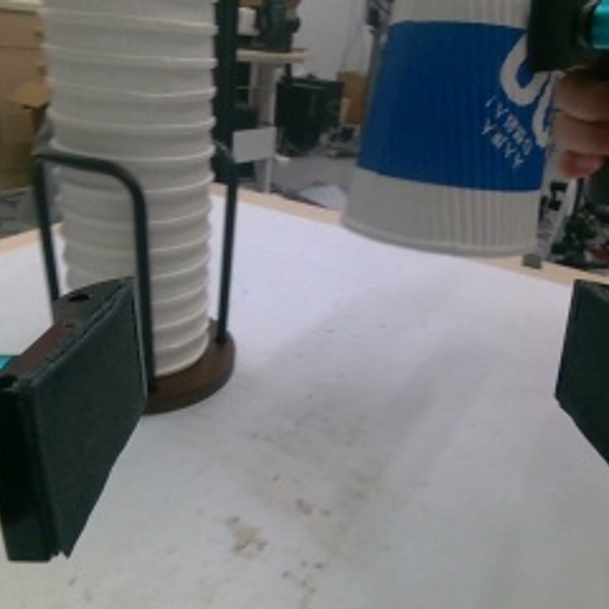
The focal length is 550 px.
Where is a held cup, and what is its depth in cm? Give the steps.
Position in the image: (455, 125)
Edges: (369, 114), (545, 133)
Apparent span = √((545 - 369)² + (133 - 114)²) = 177 px
Real span ≈ 6.2 cm
Depth = focal length × real span / apparent span = 550 × 6.2 / 177 = 19.3 cm
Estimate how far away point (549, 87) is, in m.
0.190
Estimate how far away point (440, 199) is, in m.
0.190
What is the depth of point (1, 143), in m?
2.619
